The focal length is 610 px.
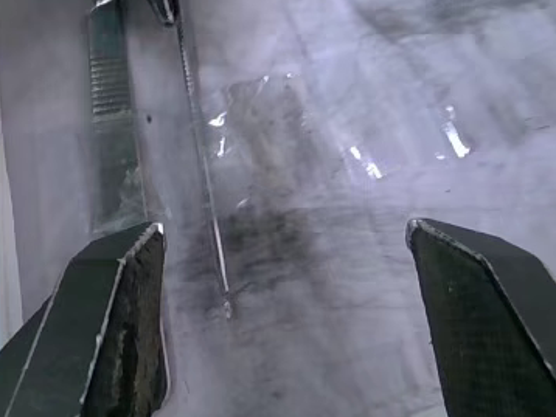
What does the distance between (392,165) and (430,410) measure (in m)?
0.052

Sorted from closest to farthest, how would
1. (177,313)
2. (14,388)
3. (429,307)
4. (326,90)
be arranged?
(14,388), (429,307), (177,313), (326,90)

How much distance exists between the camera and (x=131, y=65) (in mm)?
141

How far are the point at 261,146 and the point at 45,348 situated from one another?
0.268 feet

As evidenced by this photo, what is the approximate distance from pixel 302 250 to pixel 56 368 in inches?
2.83

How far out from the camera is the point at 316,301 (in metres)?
0.121

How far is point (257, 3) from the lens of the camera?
154 mm

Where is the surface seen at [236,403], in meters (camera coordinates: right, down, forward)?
(-0.008, 0.036, 0.110)

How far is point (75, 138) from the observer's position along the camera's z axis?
0.429 ft

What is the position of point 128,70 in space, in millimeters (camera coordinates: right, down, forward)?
(-35, -33, 140)

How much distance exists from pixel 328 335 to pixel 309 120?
0.050 m

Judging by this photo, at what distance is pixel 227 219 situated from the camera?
4.97 inches

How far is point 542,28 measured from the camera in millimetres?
158

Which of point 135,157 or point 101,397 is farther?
point 135,157

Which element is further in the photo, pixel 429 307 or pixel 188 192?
pixel 188 192

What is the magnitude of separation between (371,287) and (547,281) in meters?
0.052

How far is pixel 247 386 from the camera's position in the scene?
11.2 centimetres

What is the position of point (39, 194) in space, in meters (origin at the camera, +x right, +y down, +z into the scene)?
(-0.051, -0.003, 0.126)

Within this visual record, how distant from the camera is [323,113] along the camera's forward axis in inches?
5.53

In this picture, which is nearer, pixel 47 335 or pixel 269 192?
pixel 47 335

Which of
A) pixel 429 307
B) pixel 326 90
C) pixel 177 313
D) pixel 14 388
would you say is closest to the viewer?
pixel 14 388

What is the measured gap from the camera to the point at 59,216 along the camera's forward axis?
12.3 cm

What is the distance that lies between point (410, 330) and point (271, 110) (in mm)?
57
